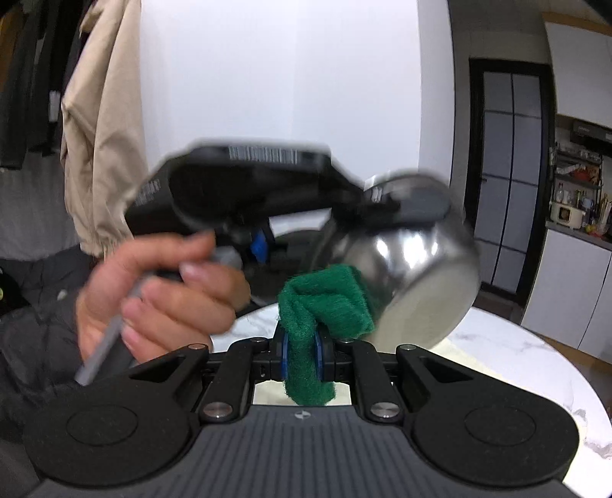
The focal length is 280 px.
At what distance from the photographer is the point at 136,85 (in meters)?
0.48

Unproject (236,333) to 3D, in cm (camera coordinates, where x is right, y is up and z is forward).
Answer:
(-9.1, -10.2, 38.2)

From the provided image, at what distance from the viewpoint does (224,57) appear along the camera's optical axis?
67.0 centimetres

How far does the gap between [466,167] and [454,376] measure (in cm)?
243.2

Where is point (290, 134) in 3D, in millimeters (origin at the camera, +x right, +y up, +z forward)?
(-35, 395, 832)

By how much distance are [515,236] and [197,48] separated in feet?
7.74

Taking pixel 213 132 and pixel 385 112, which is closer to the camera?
pixel 385 112

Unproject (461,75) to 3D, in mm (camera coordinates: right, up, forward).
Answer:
(1342, 1558, 1737)

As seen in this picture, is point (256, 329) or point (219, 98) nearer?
point (256, 329)

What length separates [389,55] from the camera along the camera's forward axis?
21.93 inches

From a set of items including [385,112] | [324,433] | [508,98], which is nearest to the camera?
[324,433]

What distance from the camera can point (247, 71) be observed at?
2.346ft

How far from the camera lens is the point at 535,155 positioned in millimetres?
1507

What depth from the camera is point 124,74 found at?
44.4cm

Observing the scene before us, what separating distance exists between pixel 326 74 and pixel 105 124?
1.957ft

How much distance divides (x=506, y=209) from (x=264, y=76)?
6.719 feet

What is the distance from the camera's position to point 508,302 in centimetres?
189.0

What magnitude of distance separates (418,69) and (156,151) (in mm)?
749

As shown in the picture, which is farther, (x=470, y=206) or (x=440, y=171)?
(x=470, y=206)

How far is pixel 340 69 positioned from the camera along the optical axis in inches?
25.86

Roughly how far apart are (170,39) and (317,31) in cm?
44.2

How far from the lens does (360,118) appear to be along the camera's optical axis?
2.190 feet

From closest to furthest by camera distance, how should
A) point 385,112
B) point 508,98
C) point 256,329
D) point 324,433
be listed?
point 324,433
point 256,329
point 385,112
point 508,98
